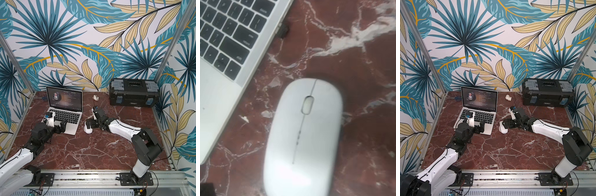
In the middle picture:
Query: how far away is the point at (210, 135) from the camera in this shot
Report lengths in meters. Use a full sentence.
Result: In camera coordinates, the point at (210, 135) has a depth of 0.218 meters.
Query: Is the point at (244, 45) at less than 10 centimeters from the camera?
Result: No
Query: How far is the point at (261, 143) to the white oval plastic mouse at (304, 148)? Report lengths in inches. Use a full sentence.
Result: From the point at (261, 143) to the white oval plastic mouse at (304, 148) it is 2.4 inches.
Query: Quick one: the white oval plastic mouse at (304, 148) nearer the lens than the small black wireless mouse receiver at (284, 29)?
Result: Yes
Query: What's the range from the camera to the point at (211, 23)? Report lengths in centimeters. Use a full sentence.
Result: Relative to the camera, the point at (211, 23) sits at a depth of 23.7 centimeters.
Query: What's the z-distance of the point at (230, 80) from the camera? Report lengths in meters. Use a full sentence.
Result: The point at (230, 80) sits 0.217 meters from the camera.
